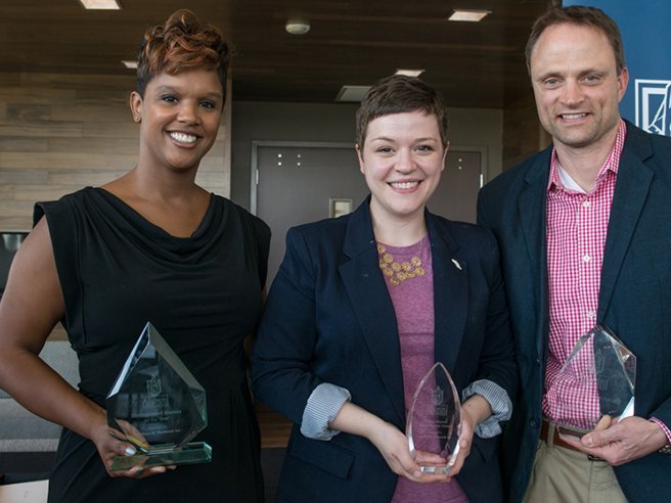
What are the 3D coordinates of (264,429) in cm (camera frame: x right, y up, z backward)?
(-60, -152, -635)

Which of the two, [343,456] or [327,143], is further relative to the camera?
[327,143]

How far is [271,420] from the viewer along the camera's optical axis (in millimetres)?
6694

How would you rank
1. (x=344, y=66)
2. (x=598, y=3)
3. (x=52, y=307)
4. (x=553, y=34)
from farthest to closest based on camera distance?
(x=344, y=66)
(x=598, y=3)
(x=553, y=34)
(x=52, y=307)

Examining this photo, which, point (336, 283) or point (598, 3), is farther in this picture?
point (598, 3)

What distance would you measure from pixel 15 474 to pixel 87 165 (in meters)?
4.25

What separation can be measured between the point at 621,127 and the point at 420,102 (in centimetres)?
57

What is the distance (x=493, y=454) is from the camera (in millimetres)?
1627

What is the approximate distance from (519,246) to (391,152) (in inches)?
17.0

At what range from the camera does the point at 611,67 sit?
1691 mm

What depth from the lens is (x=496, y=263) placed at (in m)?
1.72

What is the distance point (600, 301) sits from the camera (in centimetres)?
162

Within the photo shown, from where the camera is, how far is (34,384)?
142 centimetres

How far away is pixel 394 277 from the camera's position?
1608mm

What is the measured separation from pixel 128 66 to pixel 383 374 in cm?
521

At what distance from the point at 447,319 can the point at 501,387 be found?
0.21 m

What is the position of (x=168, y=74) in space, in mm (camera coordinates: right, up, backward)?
(-337, 358, -1514)

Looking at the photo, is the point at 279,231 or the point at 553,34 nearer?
the point at 553,34

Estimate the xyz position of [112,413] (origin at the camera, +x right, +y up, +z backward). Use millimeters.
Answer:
(-387, -281, -1307)

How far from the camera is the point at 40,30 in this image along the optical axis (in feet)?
17.0

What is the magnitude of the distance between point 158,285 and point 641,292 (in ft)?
3.37

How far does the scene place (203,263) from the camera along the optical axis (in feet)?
5.10

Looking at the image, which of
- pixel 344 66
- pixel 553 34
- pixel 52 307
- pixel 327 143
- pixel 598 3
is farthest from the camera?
pixel 327 143
